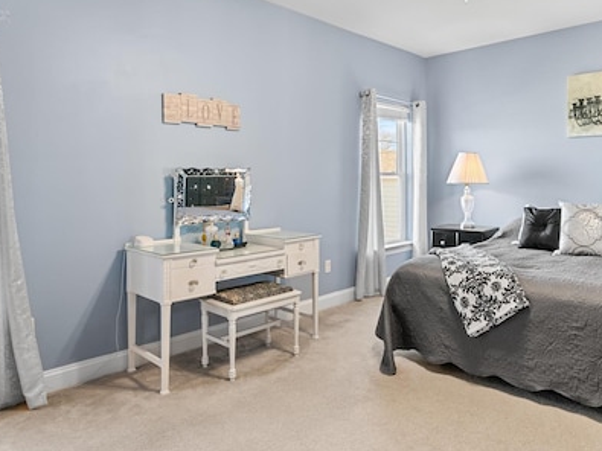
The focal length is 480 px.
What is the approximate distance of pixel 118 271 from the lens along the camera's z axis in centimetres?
319

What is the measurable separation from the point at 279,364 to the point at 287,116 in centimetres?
194

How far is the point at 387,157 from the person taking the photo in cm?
514

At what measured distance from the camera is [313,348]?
3458 millimetres

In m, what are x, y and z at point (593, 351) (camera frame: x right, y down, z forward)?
(1.44, 0.62, 2.26)

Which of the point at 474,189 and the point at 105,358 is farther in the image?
the point at 474,189

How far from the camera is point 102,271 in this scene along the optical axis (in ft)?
10.3

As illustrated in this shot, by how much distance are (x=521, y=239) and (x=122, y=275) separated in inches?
113

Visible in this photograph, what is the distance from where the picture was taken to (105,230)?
3111mm

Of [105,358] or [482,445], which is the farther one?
[105,358]

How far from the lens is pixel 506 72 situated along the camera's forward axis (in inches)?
179

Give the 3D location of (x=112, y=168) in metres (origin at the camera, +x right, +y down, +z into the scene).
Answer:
(-1.13, -0.37, 3.10)

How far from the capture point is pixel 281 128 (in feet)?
12.9

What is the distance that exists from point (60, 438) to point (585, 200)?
418cm

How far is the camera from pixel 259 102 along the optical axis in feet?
12.4

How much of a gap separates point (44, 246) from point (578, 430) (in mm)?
2903

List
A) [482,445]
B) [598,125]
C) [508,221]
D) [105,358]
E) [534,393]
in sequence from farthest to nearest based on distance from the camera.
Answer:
[508,221] > [598,125] > [105,358] > [534,393] > [482,445]

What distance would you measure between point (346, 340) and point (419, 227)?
2071 mm

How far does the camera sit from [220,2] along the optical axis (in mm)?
3471

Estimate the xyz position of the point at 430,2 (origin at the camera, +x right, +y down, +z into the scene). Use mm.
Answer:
(1036, -1788, 3577)

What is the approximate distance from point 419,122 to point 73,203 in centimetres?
350

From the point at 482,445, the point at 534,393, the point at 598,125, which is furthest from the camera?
the point at 598,125

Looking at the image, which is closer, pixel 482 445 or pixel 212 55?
pixel 482 445
